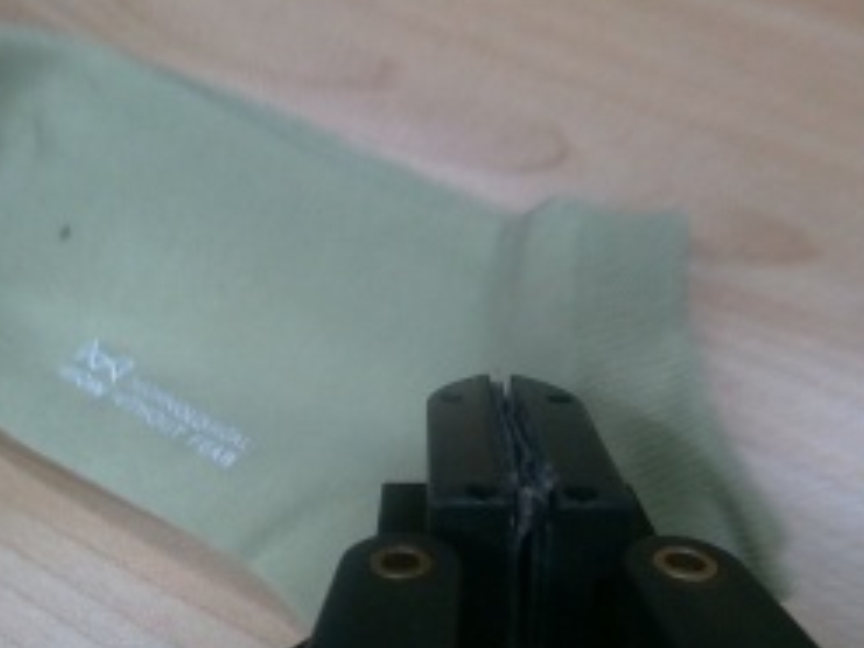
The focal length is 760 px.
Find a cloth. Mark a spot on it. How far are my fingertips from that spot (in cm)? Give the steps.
Where the fingertips would meet: pixel (481, 467), depth ≈ 11.2 cm
Cloth: pixel (183, 288), depth ≈ 14.4 cm
Forward = object depth - fingertip depth = 14.4 - 11.2 = 3.2 cm
Right of the fingertips ≈ -5.4 cm
Down from the fingertips ≈ -3.2 cm
Straight-line distance = √(forward² + right² + down²) = √(3.2² + (-5.4)² + (-3.2)²) = 7.0 cm
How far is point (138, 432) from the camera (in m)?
0.137
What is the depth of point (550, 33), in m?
0.161
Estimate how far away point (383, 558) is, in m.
0.075
